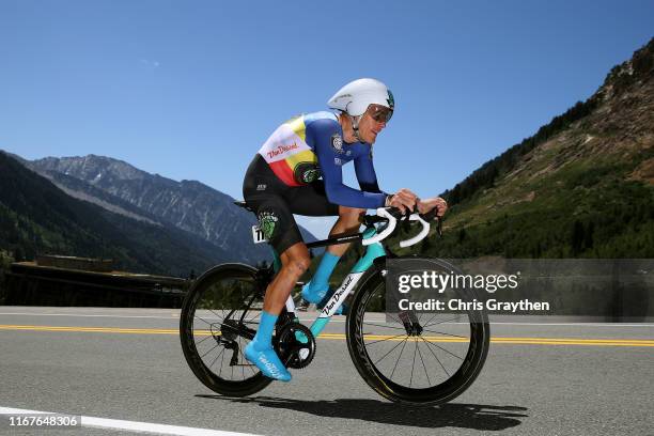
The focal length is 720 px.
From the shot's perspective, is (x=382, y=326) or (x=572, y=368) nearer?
(x=382, y=326)

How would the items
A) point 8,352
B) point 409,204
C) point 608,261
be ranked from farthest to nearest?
point 608,261 > point 8,352 > point 409,204

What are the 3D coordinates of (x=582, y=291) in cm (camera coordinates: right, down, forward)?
(490, 140, 1385)

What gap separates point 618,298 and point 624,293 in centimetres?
15

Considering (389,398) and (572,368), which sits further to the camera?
(572,368)

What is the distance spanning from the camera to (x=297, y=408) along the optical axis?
15.1ft

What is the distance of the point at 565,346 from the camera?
7738mm

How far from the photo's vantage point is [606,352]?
7211mm

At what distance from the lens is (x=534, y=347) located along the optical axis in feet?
25.3

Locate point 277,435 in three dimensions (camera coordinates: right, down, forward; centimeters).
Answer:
(-27, 117, 388)

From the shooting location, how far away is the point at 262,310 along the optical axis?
5074 mm

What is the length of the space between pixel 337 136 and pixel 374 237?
71 centimetres

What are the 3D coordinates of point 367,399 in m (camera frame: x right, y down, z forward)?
(0.28, 1.24, 4.97)

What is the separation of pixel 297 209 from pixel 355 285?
713 millimetres

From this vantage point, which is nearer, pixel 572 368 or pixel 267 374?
pixel 267 374

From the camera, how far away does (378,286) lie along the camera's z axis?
4758 mm

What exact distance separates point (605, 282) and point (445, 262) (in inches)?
405

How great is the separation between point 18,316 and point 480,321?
1096 cm

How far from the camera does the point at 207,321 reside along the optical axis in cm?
533

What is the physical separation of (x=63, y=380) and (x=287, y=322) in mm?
2077

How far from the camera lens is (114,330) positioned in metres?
10.1

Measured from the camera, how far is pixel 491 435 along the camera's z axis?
386 cm

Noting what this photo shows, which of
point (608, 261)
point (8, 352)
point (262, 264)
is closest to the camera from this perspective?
point (262, 264)
